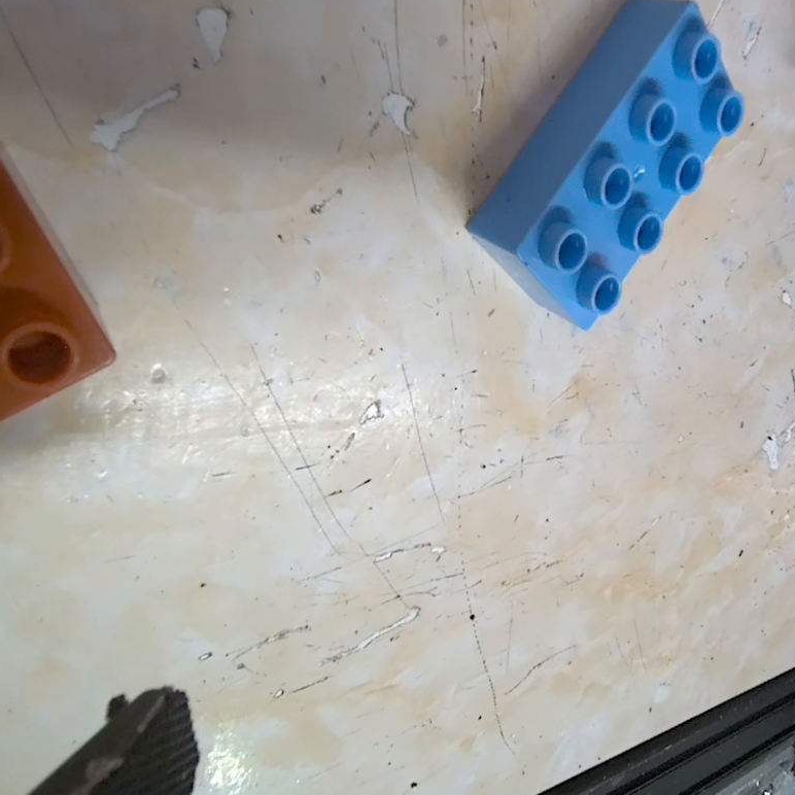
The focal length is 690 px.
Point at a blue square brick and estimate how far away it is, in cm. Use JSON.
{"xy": [592, 187], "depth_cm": 14.2}
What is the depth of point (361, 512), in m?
0.165
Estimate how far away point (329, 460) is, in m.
0.154
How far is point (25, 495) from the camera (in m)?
0.120
